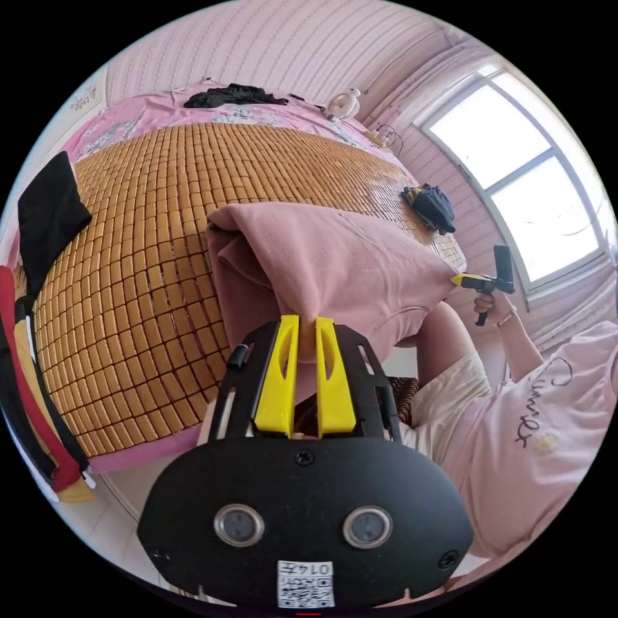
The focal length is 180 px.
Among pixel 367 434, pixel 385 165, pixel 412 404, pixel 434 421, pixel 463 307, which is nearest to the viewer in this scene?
pixel 367 434

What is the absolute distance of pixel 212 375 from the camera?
260 millimetres

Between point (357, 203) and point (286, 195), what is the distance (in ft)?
0.983

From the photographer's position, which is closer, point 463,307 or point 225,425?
point 225,425

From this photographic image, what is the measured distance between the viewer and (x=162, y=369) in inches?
8.85

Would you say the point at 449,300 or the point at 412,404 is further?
the point at 449,300

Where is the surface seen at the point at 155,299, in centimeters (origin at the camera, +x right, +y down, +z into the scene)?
(-26.6, -2.8, 24.3)

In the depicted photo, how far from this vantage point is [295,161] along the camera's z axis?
51.3cm

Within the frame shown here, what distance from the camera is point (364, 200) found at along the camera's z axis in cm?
61.9

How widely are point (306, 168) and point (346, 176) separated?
206 mm

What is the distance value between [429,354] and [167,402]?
714 mm

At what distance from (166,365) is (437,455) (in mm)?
560

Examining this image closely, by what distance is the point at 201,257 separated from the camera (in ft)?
0.980

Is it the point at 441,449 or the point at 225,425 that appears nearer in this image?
the point at 225,425

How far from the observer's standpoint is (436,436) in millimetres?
306

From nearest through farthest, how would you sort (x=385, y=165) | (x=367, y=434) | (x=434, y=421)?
(x=367, y=434), (x=434, y=421), (x=385, y=165)

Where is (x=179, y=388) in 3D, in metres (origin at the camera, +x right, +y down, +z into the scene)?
(-0.207, 0.116, 0.230)

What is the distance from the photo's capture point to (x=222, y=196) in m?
0.350

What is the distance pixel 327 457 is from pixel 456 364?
590 mm

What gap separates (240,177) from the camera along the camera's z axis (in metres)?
0.389

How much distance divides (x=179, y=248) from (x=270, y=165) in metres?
0.406

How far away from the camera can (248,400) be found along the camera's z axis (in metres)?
0.068

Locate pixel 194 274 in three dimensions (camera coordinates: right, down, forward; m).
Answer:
(-0.211, -0.075, 0.286)
